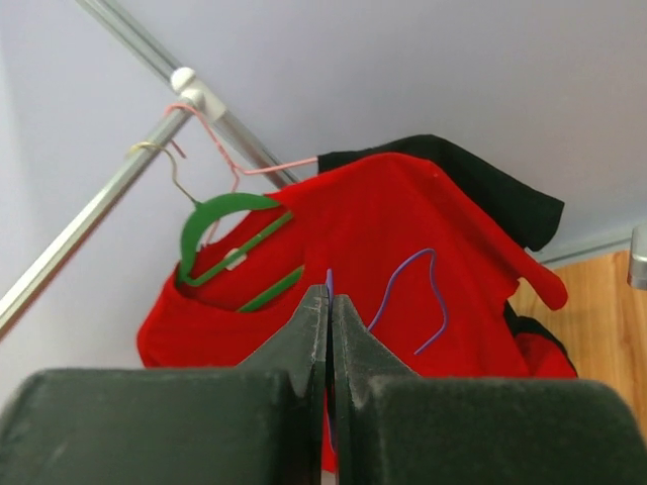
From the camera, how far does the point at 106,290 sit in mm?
568

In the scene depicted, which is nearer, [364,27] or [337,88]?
[364,27]

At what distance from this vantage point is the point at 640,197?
64.0 centimetres

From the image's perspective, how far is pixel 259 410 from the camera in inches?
1.32

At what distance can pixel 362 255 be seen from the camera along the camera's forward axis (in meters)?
0.494

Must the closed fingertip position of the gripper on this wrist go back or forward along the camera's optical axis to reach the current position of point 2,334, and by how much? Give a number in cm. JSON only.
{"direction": "forward", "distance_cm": 16.6}

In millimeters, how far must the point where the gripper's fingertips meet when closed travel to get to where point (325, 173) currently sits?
313

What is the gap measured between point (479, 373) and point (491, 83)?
388mm

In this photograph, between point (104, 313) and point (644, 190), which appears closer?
point (104, 313)

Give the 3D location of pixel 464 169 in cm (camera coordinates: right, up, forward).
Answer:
(15.1, 7.8, 46.3)

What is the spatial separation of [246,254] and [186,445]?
0.463m

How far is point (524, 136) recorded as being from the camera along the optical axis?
629 millimetres

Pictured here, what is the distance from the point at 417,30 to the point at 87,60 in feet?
1.544

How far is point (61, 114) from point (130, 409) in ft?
2.231

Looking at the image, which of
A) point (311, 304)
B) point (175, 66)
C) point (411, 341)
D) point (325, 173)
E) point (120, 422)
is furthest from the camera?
point (175, 66)

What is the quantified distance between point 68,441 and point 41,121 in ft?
2.188

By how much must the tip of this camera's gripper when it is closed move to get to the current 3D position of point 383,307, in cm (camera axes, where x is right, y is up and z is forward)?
(7.1, -6.0, 38.5)

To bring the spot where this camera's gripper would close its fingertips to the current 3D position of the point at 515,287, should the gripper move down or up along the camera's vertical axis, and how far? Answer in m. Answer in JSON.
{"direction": "down", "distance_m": 0.034}

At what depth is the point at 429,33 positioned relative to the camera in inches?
22.29

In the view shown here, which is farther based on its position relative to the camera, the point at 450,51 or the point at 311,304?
the point at 450,51

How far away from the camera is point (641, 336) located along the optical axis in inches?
20.36

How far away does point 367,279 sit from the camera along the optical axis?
20.14 inches

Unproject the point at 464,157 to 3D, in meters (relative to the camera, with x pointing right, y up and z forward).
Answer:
(0.150, 0.090, 0.460)

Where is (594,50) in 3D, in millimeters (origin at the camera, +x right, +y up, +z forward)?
(330, 234, 519)

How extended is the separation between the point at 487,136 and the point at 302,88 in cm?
29.2

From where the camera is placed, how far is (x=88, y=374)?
0.035 metres

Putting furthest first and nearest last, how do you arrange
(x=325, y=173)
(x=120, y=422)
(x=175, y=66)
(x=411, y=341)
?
(x=175, y=66)
(x=411, y=341)
(x=325, y=173)
(x=120, y=422)
